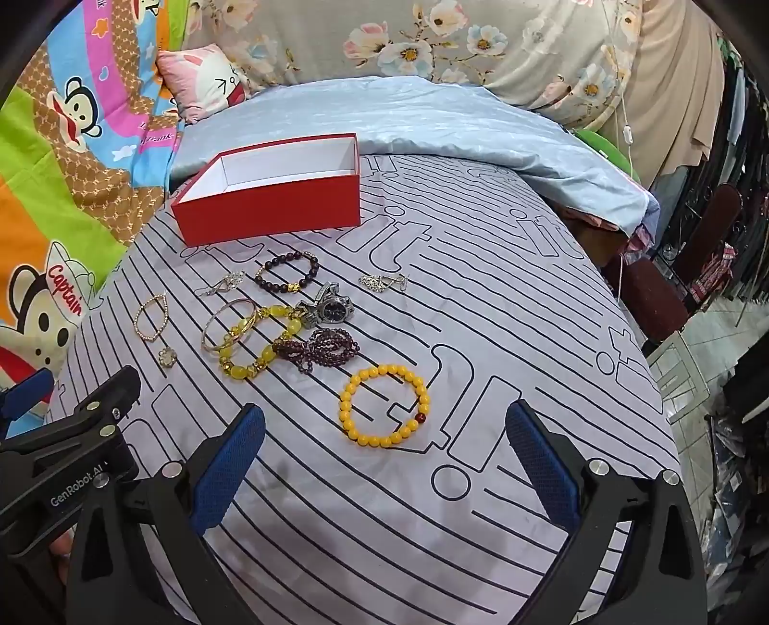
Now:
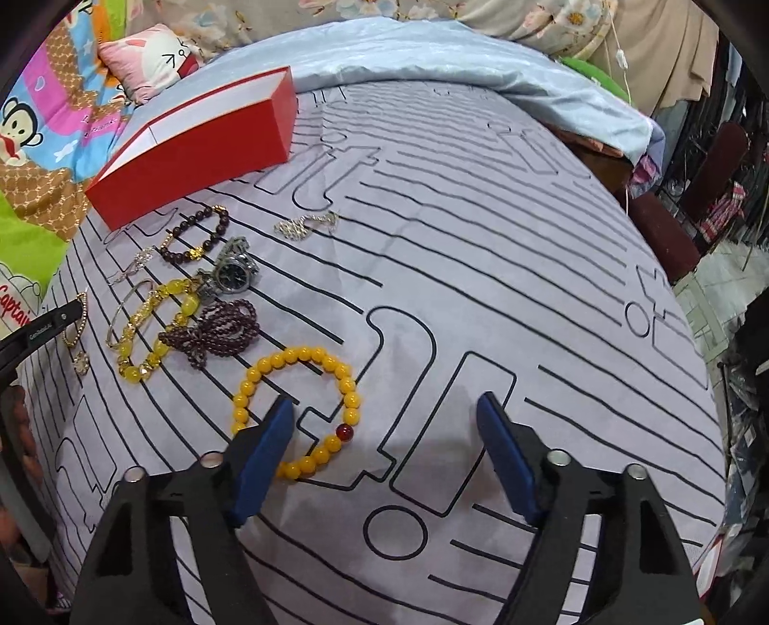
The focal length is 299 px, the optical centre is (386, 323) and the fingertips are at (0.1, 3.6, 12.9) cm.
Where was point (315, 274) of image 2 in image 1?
[393, 318]
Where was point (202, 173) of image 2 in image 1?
[286, 220]
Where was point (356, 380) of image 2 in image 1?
[426, 388]
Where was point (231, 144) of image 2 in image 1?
[319, 203]
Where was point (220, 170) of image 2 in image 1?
[303, 221]
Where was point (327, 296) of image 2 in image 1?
[404, 334]
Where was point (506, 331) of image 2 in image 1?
[516, 365]
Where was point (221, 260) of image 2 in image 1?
[322, 298]
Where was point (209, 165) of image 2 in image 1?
[293, 215]
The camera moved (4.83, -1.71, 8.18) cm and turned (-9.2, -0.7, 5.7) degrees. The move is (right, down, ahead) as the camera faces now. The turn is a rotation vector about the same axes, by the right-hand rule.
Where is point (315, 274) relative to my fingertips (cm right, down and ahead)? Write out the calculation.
In image 1: (393, 318)
Lens distortion: small
Corrected for the turn = (393, 318) rotated by (9.2, 0.7, -5.7) degrees = (394, 269)
Shift in x = 394 - 315 = 79 px
Pixels from centre = 394 - 386 = 8 px
Depth = (focal length × move right - pixels from centre × move ahead) / shift = (299 × 4.83 - 8 × 8.18) / 79 = (1444.17 - 65.44) / 79 = 1378.73 / 79 = 17.5 cm
Right of the camera = (x - centre x) × depth / focal length = (315 - 386) × 17.5 / 299 = -4.2 cm
Down from the camera = (y - centre y) × depth / focal length = (274 - 323) × 17.5 / 299 = -2.9 cm
From the fingertips = (right, down, depth) - fingertips = (-4.2, -2.9, 17.5) - (0.1, 3.6, 12.9) = (-4.3, -6.5, 4.6) cm
If I closed now, would that point be between the fingertips? no
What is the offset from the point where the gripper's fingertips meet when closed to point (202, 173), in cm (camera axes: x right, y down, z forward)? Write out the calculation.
In image 1: (286, 220)
Lens distortion: too large to triangulate
Depth ≈ 20.8 cm
Right of the camera ≈ -16.7 cm
Down from the camera ≈ -13.6 cm
From the fingertips = (right, down, depth) - fingertips = (-16.7, -13.6, 20.8) - (0.1, 3.6, 12.9) = (-16.8, -17.2, 7.9) cm
If I closed now, would that point be between the fingertips? no
